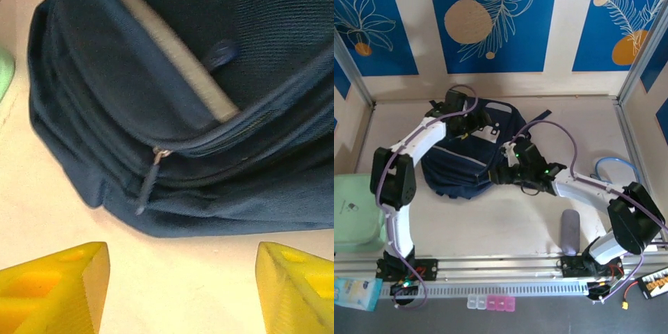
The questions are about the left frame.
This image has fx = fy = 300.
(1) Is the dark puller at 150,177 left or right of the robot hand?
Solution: Hmm, left.
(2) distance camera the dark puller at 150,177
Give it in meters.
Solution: The camera is 0.175 metres from the dark puller at 150,177.
